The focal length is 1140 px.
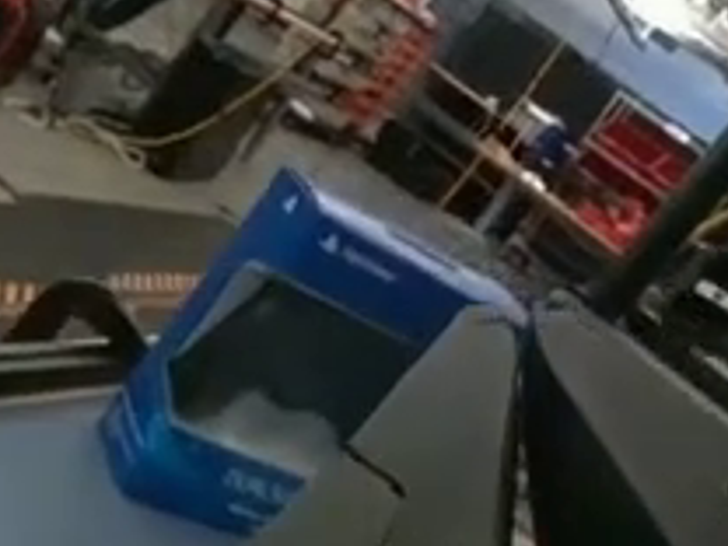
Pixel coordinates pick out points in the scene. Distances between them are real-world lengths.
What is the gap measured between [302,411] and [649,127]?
15.929ft

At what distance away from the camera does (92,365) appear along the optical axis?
2.425 ft

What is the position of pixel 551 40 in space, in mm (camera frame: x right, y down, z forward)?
(904, -1120, 5350)

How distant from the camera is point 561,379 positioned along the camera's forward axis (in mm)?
90

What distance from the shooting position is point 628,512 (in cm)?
7.3

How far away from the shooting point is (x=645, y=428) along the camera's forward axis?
79 millimetres

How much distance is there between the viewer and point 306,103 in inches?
216.48

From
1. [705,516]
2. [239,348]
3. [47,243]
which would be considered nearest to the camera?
[705,516]

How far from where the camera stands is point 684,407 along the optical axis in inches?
3.25

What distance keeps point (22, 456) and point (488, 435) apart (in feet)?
1.903

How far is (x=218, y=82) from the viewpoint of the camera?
5.463 metres

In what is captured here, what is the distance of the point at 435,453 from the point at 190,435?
0.591m

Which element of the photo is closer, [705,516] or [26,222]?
[705,516]

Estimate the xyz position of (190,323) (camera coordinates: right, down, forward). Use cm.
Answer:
(-9.9, 2.8, 66.5)

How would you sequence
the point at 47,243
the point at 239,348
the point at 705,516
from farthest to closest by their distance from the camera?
the point at 47,243, the point at 239,348, the point at 705,516

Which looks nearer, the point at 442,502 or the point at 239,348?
the point at 442,502

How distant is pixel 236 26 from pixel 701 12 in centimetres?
223.4

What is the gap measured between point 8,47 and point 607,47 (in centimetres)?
276.0

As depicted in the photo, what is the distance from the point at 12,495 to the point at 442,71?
16.286ft

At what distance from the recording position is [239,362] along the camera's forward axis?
664 mm

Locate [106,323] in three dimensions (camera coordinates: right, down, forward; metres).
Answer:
(-0.172, 0.033, 0.779)

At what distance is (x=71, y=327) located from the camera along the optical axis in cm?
78.0
